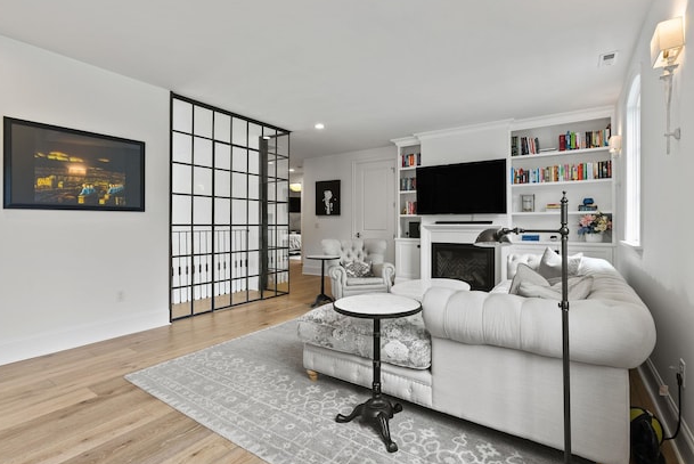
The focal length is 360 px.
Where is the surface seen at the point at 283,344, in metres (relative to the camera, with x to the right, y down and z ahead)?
(-0.58, 1.03, 3.31)

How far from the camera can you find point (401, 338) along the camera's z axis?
6.77 ft

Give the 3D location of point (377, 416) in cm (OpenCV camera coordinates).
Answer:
(16, 98, 193)

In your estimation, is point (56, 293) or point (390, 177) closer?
point (56, 293)

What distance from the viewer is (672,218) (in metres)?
1.89

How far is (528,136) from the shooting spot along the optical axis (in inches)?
209

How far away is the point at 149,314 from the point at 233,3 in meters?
3.13

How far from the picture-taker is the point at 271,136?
560cm

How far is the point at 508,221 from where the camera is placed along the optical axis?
5264 mm

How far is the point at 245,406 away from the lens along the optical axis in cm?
222

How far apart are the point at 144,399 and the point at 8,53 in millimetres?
2968

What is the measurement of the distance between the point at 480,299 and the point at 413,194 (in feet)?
16.0

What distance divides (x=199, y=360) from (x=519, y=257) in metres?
3.41

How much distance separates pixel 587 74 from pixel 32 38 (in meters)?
4.99

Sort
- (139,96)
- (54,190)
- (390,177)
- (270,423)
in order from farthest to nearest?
(390,177) > (139,96) > (54,190) > (270,423)

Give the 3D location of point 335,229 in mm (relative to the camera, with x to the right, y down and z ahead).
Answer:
(-237, -52, 7635)

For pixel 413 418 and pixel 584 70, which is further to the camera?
pixel 584 70

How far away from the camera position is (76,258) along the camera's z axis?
335 centimetres

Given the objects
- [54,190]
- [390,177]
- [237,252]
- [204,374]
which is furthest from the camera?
[390,177]

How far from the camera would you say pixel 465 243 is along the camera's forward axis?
18.0 feet

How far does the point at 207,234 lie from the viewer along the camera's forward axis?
4794mm

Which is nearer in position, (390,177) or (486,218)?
(486,218)

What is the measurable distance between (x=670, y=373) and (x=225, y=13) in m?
3.53
